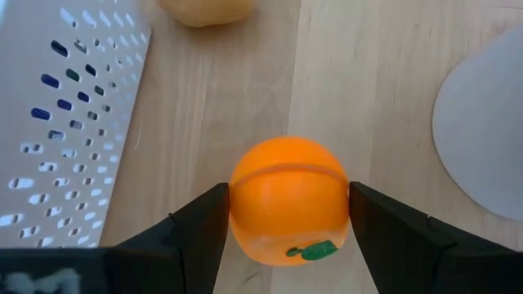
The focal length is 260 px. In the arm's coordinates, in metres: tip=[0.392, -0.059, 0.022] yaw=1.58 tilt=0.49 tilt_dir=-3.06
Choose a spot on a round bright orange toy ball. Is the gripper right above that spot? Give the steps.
Round bright orange toy ball: pixel (289, 180)
Spot straight below the gripper: (288, 192)
Gap right in the picture ~ 0.000 m
Gap up in the picture ~ 0.005 m
Picture right, in the arm's axes = (cos(yaw), sin(yaw)) = (cos(1.58), sin(1.58)) = (-0.009, 1.000)
Picture up, in the arm's axes = (-sin(yaw), cos(yaw)) = (-1.000, -0.009)
Move = gap right * picture right + gap up * picture up = 0.000 * (-0.009, 1.000) + 0.005 * (-1.000, -0.009) = (-0.005, 0.000) m
New position = tip + move = (0.392, -0.059) + (-0.005, 0.000) = (0.387, -0.059) m
Distance to move = sqrt((-0.005)**2 + 0.000**2) = 0.005 m
Lined up (within 0.02 m)? 0.005 < 0.02, so yes
